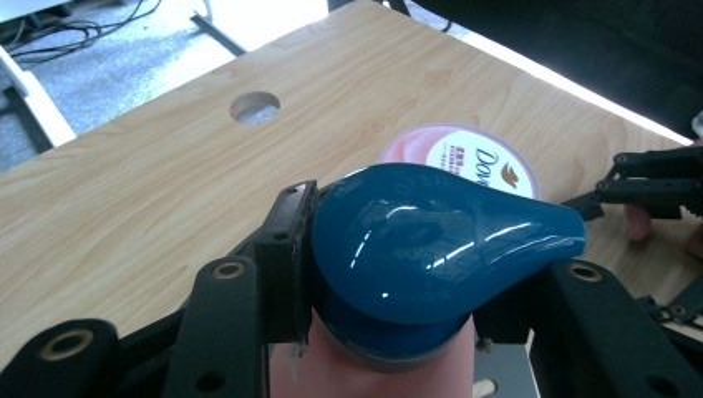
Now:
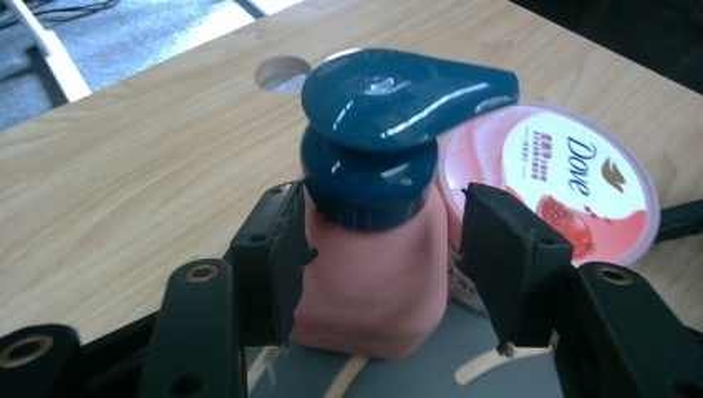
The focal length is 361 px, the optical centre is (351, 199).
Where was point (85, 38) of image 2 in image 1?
[63, 77]
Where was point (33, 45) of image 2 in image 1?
[11, 86]
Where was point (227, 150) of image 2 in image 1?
[209, 175]
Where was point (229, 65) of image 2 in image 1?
[207, 102]
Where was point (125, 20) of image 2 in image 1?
[102, 58]
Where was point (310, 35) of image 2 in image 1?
[278, 72]
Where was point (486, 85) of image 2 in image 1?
moved
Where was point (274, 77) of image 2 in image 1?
[246, 110]
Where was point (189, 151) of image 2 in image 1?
[176, 178]
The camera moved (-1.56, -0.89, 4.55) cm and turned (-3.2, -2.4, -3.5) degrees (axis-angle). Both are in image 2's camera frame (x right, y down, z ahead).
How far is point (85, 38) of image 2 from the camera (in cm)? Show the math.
In image 1: (63, 77)
Lens distortion: small
Corrected for the turn = (63, 77) rotated by (3.2, 2.4, 3.5) degrees = (89, 41)
Disparity in x = 89 - 85 = 4 px, too small to triangulate
Depth by eye ≈ 130.7 cm
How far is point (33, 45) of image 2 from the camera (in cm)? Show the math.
In image 1: (11, 86)
Lens distortion: small
Corrected for the turn = (11, 86) rotated by (3.2, 2.4, 3.5) degrees = (40, 48)
Disparity in x = 40 - 33 = 7 px, too small to triangulate
Depth by eye ≈ 128.1 cm
